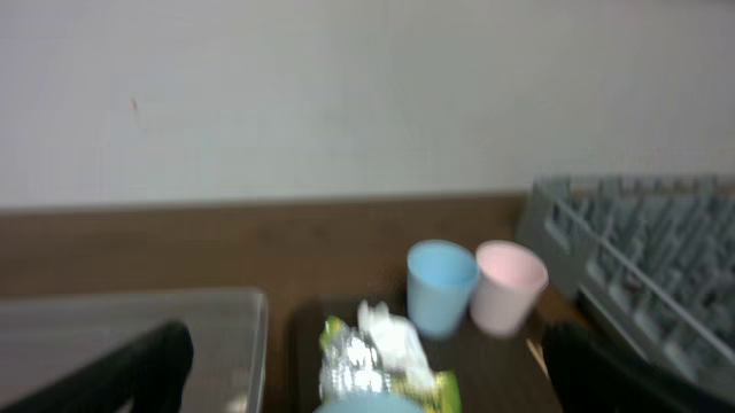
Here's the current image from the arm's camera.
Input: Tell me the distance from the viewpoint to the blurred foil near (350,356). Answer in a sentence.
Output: Measured from the camera, the blurred foil near (350,356) is 35.3 centimeters away.
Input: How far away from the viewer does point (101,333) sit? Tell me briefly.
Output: The picture puts point (101,333) at a depth of 32.6 centimeters.
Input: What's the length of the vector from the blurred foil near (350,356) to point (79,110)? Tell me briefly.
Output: Straight-line distance, the blurred foil near (350,356) to point (79,110): 52.1 centimeters.
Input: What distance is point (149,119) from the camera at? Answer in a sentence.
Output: As far as I can tell, point (149,119) is 55.4 centimeters from the camera.
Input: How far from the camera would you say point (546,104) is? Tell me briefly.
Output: Point (546,104) is at a depth of 65.6 centimeters.
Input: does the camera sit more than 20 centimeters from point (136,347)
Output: no
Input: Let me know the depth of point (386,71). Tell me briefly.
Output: Looking through the camera, point (386,71) is about 57.9 centimeters away.
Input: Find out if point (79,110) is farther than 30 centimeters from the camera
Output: yes
